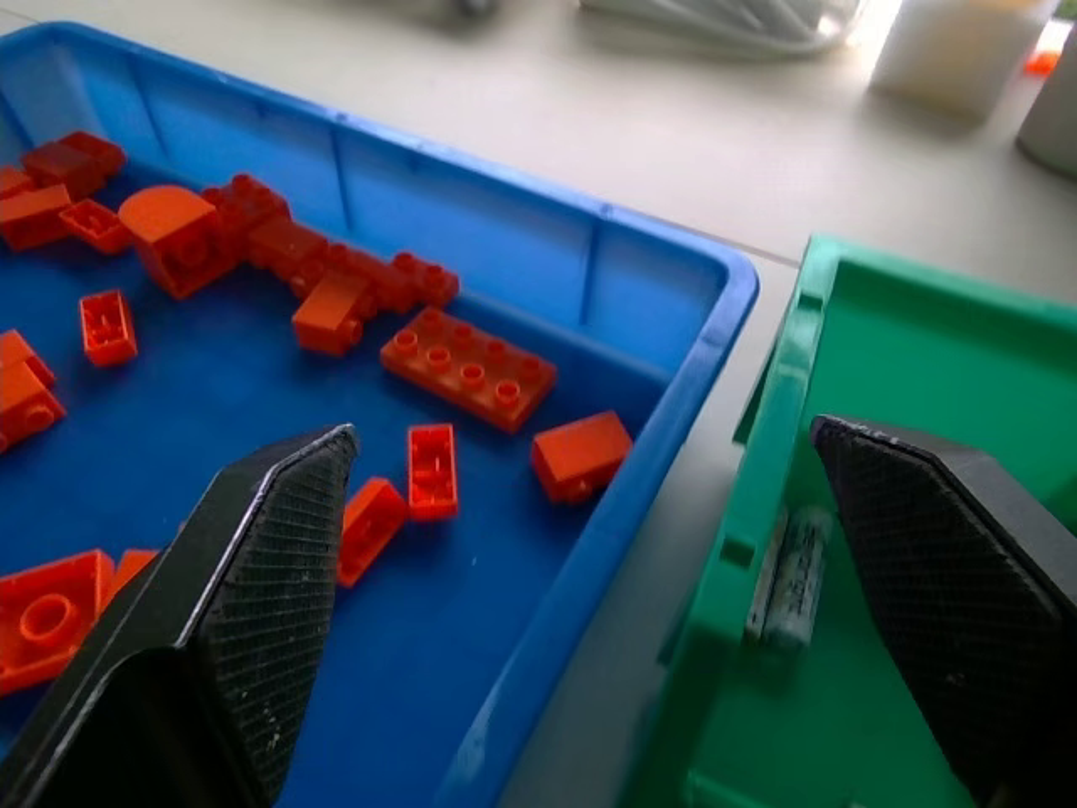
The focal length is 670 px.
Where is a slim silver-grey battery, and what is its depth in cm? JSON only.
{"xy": [801, 563], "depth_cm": 19.9}
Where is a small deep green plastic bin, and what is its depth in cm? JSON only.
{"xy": [887, 340], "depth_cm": 19.9}
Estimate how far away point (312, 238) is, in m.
0.284
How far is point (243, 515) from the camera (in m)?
0.067
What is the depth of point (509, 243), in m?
0.254
